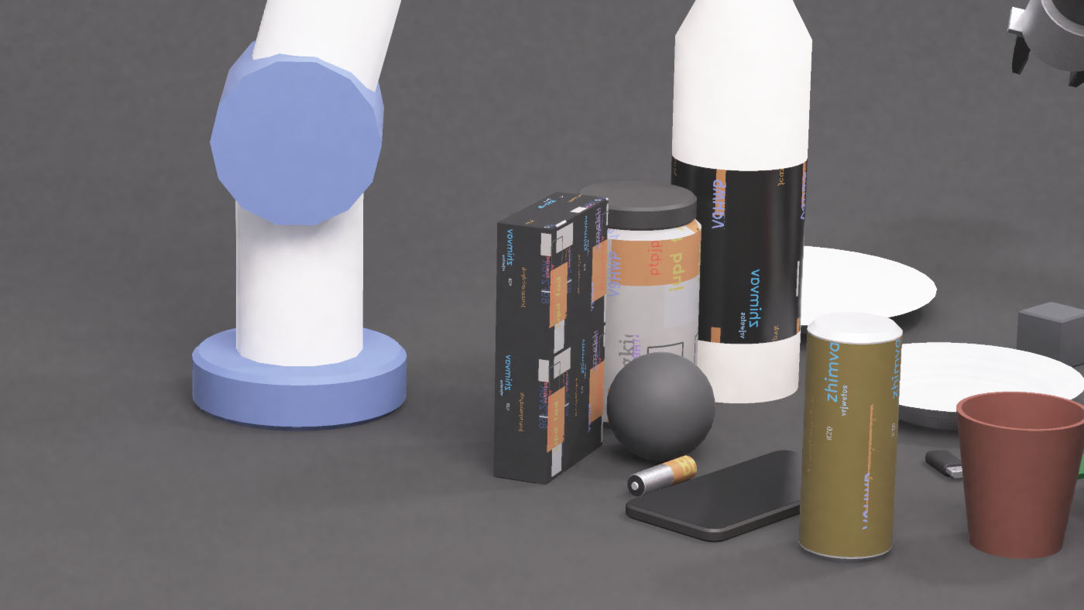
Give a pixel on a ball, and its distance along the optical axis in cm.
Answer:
(660, 406), 202.2 cm

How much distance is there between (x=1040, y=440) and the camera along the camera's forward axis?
1869 mm

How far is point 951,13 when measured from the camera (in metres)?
3.573

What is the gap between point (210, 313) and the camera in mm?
2369

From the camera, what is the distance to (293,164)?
6.787ft

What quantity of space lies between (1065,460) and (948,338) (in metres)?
0.463

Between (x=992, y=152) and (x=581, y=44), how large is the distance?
0.582 metres

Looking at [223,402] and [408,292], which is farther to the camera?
[408,292]

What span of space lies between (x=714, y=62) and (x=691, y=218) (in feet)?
0.340

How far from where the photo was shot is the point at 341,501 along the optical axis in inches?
77.74

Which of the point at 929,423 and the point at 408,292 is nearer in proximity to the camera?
the point at 929,423

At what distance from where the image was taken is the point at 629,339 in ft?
6.882

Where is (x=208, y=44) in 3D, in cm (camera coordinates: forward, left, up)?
(333.0, 33.1, 25.8)

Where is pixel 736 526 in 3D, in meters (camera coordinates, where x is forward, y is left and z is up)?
(1.923, -0.112, -0.127)

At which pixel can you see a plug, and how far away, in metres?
(945,463), 2.040 metres

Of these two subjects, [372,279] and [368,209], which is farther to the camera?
[368,209]

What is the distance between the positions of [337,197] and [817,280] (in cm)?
51.1

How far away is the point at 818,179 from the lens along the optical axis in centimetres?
280.5

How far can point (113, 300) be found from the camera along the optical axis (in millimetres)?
2396
